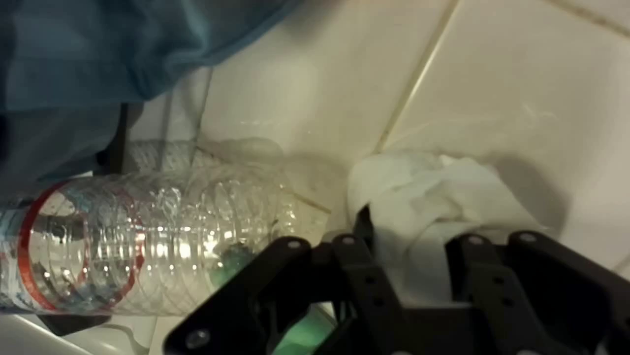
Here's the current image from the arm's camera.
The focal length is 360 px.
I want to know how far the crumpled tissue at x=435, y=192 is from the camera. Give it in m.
Somewhere near 0.144 meters.
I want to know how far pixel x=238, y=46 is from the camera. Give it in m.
Somewhere near 0.122 meters.
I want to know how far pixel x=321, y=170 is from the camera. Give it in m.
Somewhere near 0.166 meters.
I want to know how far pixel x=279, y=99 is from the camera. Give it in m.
Somewhere near 0.157 meters.
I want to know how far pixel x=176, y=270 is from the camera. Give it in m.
Somewhere near 0.150 meters.
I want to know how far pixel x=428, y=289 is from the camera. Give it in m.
Somewhere near 0.129 meters.
